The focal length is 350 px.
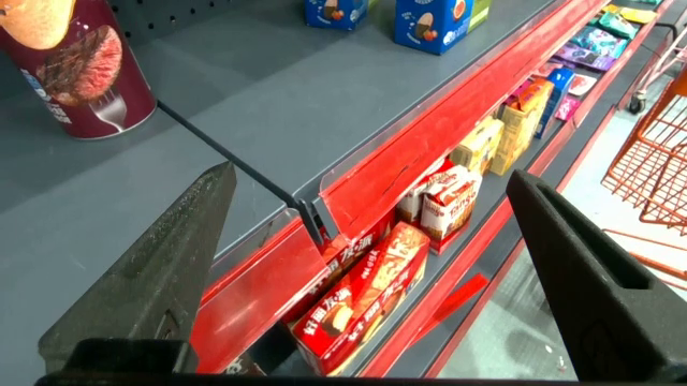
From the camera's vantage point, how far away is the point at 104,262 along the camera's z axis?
0.190 metres

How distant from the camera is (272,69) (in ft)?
1.040

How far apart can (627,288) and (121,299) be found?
0.108m

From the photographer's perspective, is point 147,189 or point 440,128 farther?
point 440,128

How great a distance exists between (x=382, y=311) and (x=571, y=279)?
0.469m

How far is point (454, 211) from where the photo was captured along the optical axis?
598 millimetres

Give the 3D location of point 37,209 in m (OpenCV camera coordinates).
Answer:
(-0.180, 0.006, 0.220)

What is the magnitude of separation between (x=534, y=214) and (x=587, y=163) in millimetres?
1559

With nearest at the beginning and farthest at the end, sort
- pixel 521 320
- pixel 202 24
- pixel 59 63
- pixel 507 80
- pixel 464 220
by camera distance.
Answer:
pixel 59 63 < pixel 507 80 < pixel 202 24 < pixel 464 220 < pixel 521 320

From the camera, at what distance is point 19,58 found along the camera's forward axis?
0.217 m

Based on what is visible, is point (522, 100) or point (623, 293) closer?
point (623, 293)

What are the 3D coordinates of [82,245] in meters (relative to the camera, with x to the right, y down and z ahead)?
(-0.139, 0.025, 0.199)

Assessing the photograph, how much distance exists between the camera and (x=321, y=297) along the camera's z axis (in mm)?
549

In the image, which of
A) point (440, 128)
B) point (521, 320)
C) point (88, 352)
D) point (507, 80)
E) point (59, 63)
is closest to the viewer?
point (88, 352)

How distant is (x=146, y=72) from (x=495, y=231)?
0.640m

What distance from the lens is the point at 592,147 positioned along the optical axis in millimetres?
1402

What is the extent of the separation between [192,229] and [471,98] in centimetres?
26.6

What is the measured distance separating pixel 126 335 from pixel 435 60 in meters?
0.307

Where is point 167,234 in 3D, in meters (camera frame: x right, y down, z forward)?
(-0.044, 0.009, 0.094)

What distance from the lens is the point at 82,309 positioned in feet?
0.240

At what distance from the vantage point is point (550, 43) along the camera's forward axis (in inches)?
14.95

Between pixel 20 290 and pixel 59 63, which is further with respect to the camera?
pixel 59 63

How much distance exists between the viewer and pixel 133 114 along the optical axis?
0.265m
